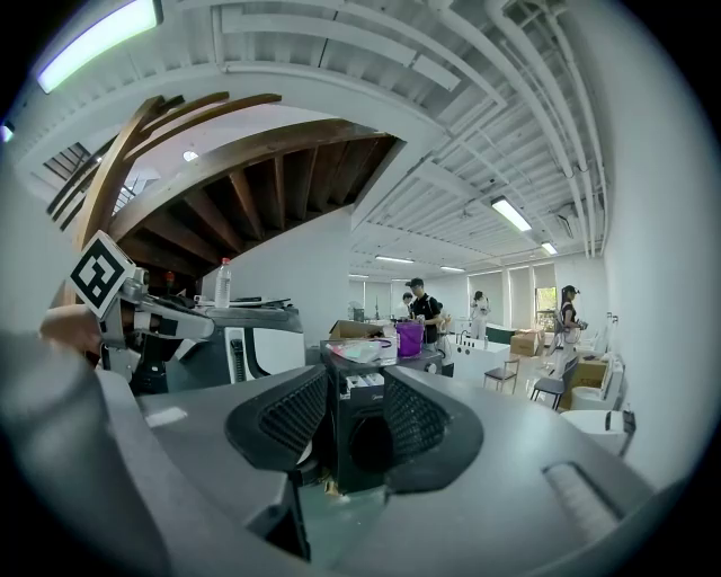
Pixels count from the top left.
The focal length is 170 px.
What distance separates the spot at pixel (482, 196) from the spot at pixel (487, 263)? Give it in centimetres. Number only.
359.5
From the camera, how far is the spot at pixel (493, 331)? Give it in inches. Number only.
161.5
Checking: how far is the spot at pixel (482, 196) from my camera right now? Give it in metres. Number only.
1.658
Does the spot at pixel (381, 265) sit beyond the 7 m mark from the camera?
no
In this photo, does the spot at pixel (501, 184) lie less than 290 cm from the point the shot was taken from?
yes
